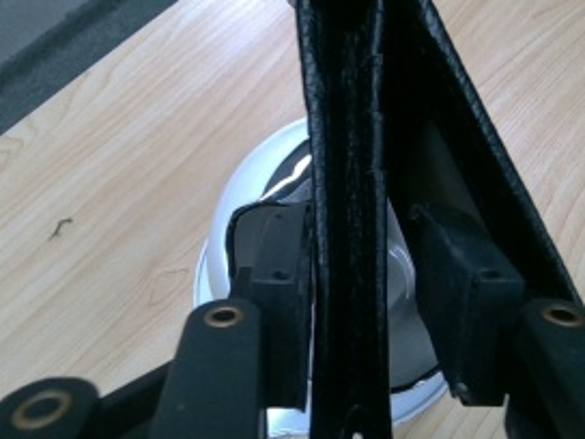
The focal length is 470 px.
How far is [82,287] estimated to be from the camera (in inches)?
11.95

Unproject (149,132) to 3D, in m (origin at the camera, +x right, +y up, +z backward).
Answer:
(-0.104, 0.063, -0.345)

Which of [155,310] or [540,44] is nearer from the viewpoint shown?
[155,310]

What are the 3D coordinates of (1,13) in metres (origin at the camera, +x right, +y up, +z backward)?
(-0.755, 0.534, -1.242)

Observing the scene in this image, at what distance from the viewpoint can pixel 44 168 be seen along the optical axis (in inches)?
13.48

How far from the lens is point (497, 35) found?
0.351m

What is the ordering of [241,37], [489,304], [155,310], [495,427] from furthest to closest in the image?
[241,37] > [155,310] > [495,427] > [489,304]

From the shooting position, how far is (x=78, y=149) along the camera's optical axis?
0.346 meters

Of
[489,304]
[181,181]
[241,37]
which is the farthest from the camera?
[241,37]

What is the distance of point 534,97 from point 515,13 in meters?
0.082

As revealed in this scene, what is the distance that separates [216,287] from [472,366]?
139 mm

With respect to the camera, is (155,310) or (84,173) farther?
(84,173)

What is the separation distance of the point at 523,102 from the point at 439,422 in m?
0.226

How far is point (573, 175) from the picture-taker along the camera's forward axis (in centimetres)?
29.9

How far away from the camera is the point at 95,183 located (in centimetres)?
33.3

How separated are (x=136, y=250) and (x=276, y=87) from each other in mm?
154

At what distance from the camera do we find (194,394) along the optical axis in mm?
57

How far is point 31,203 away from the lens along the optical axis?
33.2 cm

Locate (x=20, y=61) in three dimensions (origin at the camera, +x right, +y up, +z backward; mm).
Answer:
(-667, 389, -1175)

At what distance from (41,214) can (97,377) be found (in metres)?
0.122

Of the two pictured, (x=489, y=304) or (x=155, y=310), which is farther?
(x=155, y=310)

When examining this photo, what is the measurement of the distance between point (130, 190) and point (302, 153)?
181 millimetres

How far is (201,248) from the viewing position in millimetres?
305
